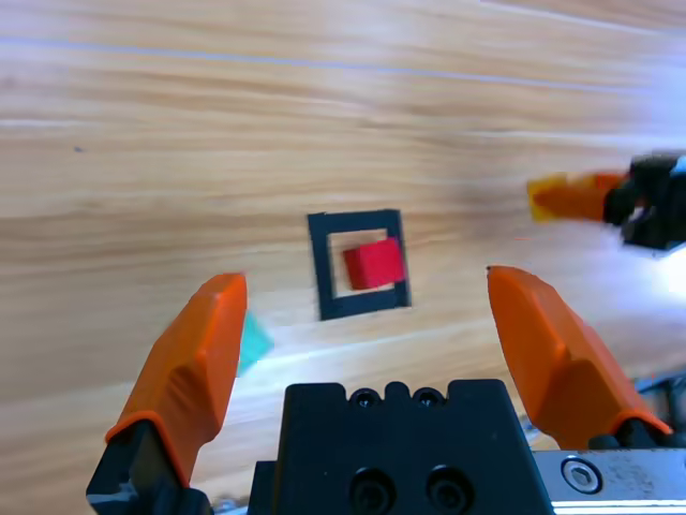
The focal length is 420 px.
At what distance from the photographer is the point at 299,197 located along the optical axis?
40.6 cm

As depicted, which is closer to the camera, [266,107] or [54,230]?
[54,230]

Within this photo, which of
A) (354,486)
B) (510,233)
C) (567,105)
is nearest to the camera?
(354,486)

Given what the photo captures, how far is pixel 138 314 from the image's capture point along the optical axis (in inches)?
13.66

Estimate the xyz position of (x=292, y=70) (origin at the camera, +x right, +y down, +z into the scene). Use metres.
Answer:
(-0.049, -0.189, 0.416)

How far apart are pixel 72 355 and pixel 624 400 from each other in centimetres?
36.4

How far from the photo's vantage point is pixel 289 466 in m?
0.069

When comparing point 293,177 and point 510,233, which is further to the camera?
point 510,233

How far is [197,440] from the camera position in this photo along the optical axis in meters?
0.102

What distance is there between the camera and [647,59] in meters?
0.614

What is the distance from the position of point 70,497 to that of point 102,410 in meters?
0.065

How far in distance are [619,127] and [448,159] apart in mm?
293

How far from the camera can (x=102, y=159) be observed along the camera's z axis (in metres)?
0.348

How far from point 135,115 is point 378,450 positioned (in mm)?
378

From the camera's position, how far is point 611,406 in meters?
0.088

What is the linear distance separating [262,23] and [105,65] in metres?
0.150

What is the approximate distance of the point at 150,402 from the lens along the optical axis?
0.281 feet

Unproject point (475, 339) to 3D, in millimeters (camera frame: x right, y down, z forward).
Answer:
(146, 86, 461)

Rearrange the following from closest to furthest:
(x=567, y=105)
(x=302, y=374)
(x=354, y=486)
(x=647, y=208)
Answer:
(x=354, y=486) < (x=647, y=208) < (x=302, y=374) < (x=567, y=105)

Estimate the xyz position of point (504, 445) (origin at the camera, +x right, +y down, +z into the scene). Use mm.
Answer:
(28, 31, 71)

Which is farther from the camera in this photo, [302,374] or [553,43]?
[553,43]

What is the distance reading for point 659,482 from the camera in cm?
7.0

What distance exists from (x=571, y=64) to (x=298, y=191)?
16.78 inches
